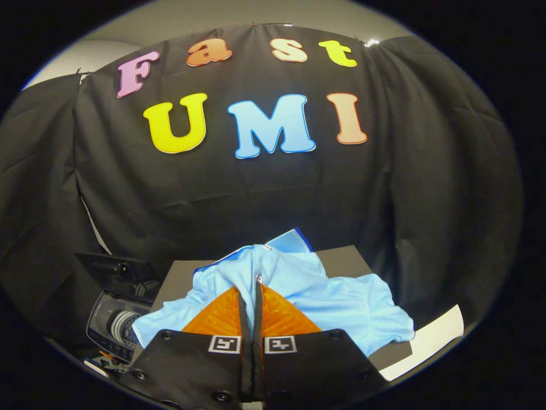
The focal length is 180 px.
What depth would a depth sensor at the camera report for the surface at (141, 108)? Roughly is fine.
=> 585 millimeters
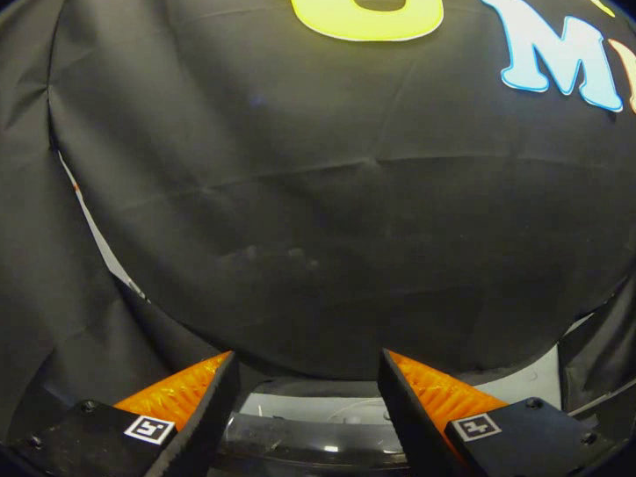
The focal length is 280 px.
What depth would a depth sensor at the camera report for the booth wall located at (314, 226)? Roughly is fine.
=> 570 millimeters
